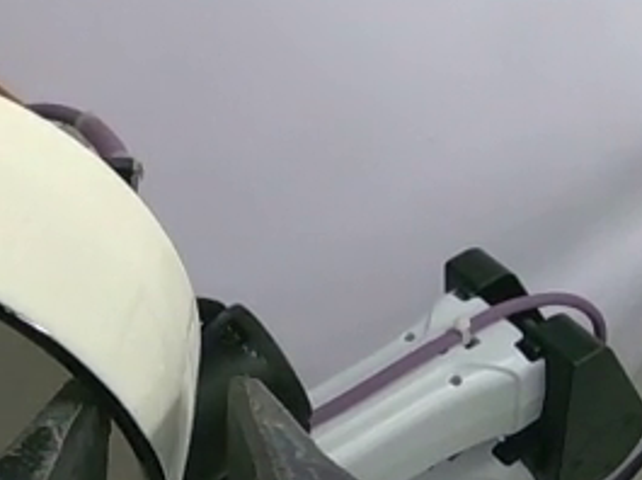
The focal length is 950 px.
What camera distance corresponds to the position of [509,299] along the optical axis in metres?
0.50

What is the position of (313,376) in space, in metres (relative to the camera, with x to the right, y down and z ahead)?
(-0.008, 0.123, 0.857)

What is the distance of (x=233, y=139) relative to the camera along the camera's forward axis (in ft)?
2.57

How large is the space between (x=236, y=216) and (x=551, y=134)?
27.9cm

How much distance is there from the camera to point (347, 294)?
0.84 meters

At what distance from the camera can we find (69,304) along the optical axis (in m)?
0.12

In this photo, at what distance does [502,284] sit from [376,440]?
0.362 ft

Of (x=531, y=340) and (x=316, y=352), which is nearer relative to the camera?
(x=531, y=340)

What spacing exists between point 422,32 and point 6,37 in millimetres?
336

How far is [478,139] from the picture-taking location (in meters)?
0.84

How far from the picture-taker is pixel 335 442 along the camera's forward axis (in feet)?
1.45

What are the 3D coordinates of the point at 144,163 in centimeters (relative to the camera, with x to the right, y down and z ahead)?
(-14.5, -6.2, 76.9)

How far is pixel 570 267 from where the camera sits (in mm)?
891

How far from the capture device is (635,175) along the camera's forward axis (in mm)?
881

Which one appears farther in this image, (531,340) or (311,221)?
(311,221)

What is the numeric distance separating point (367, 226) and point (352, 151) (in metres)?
0.07

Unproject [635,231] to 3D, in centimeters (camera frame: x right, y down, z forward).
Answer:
(27.7, -0.6, 89.8)

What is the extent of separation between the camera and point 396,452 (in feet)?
1.50

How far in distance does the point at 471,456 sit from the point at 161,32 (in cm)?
42.5

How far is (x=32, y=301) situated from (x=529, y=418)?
39.7 centimetres
